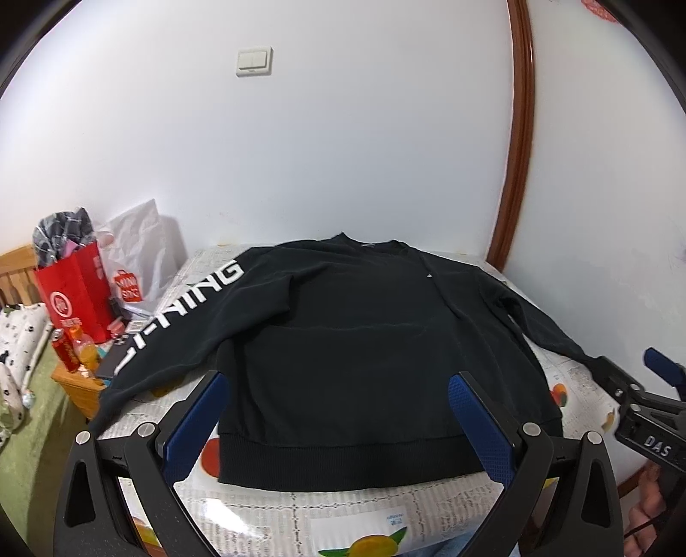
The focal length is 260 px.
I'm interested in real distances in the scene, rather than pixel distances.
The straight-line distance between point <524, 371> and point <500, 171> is 68 cm.
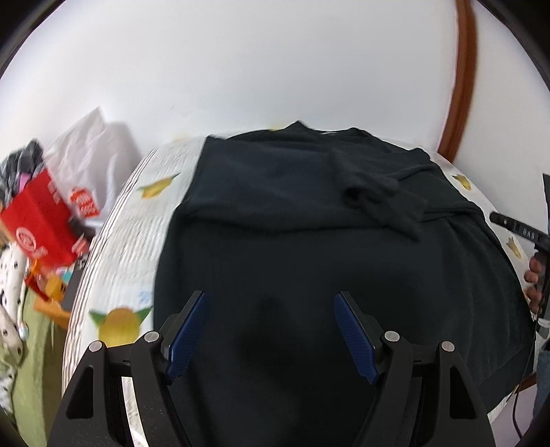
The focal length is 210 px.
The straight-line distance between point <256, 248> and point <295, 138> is 29 cm.
